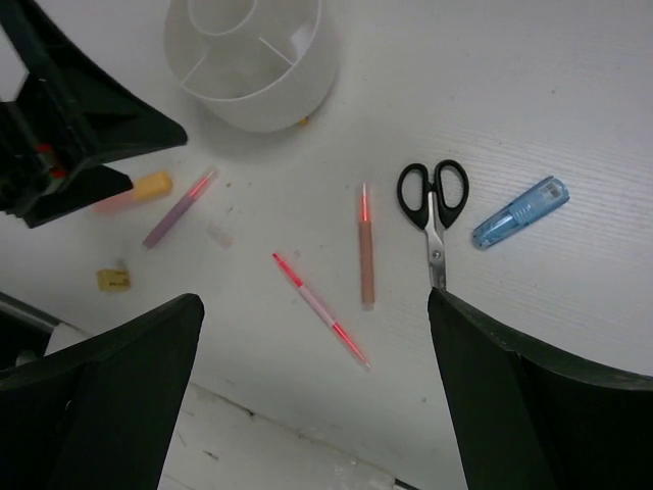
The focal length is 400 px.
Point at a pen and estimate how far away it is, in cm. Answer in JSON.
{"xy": [316, 303], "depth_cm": 38.2}
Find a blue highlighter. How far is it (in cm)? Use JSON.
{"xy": [547, 194], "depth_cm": 33.7}
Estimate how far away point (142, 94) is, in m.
0.469
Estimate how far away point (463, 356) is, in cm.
11.0
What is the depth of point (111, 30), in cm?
49.2
